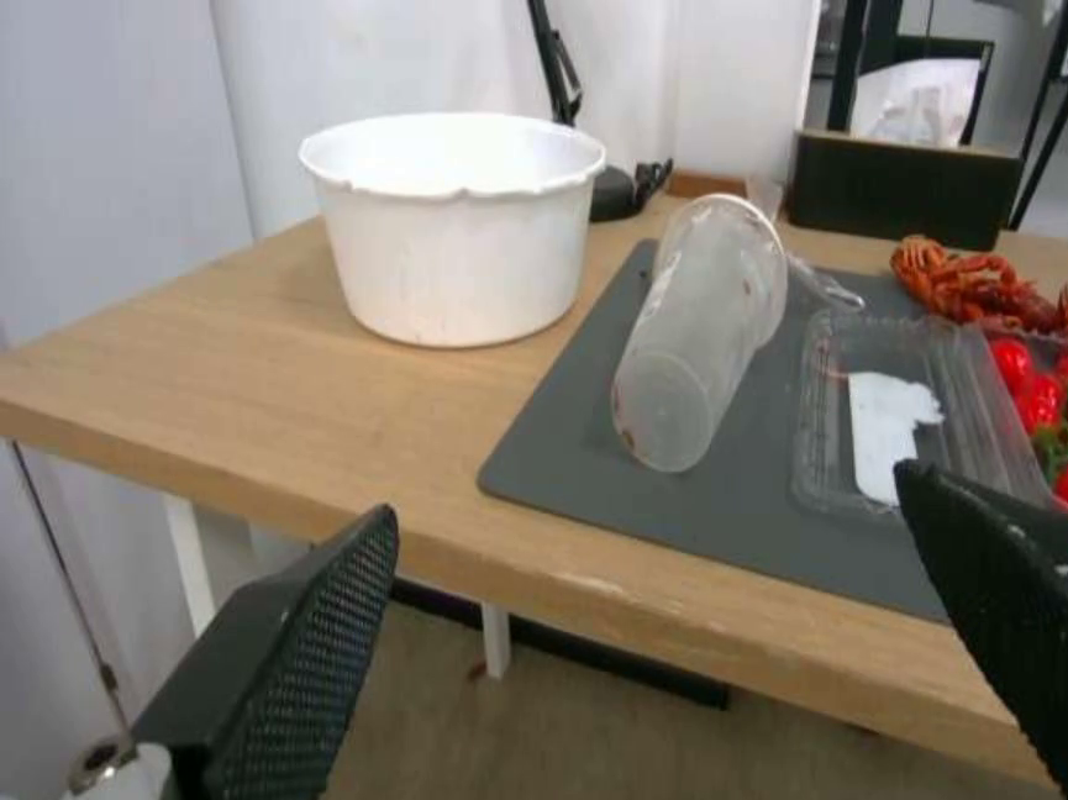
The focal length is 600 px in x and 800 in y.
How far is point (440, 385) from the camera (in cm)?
39.4
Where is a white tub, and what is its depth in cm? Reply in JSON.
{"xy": [450, 221], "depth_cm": 37.6}
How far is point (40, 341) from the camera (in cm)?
41.2
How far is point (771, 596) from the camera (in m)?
0.263
